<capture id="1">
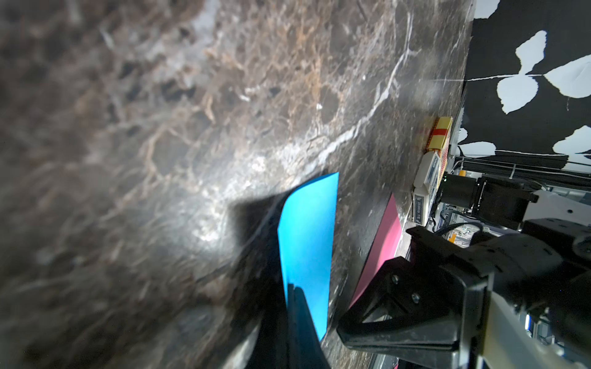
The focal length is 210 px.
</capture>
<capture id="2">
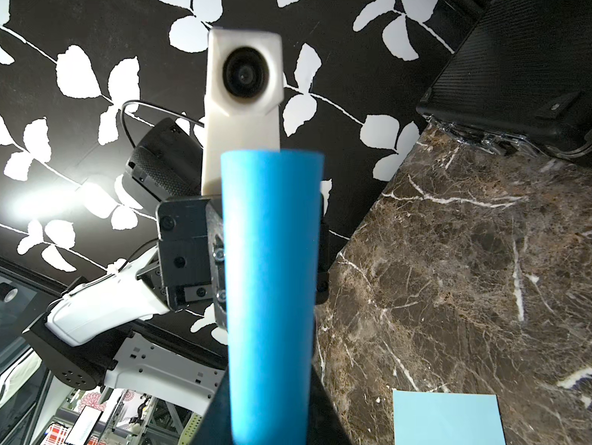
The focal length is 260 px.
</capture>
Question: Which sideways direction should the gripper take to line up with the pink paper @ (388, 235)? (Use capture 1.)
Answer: right

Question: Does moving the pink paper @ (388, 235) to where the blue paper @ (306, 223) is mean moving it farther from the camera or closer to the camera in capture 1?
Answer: closer

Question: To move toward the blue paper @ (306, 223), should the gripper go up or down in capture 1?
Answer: up

